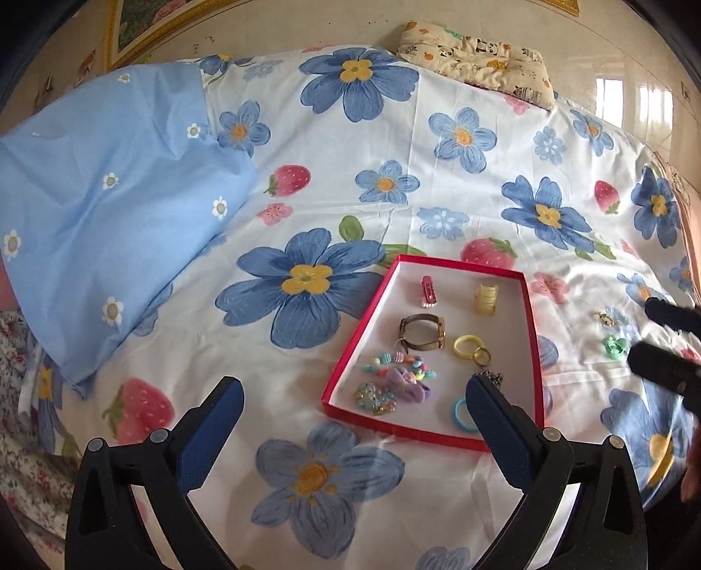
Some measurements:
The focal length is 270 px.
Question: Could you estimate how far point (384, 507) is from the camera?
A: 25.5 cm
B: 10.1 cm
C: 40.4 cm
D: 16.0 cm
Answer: D: 16.0 cm

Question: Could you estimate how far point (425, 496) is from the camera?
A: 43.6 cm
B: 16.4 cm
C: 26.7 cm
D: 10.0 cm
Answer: B: 16.4 cm

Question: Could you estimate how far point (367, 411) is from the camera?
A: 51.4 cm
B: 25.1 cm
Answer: B: 25.1 cm

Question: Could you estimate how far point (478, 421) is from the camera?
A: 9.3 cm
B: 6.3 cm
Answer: A: 9.3 cm

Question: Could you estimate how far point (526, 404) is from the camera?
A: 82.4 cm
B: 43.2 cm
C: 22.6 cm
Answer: C: 22.6 cm

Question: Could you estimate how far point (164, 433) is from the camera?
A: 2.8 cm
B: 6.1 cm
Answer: B: 6.1 cm

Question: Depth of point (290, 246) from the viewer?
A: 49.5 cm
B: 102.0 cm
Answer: A: 49.5 cm

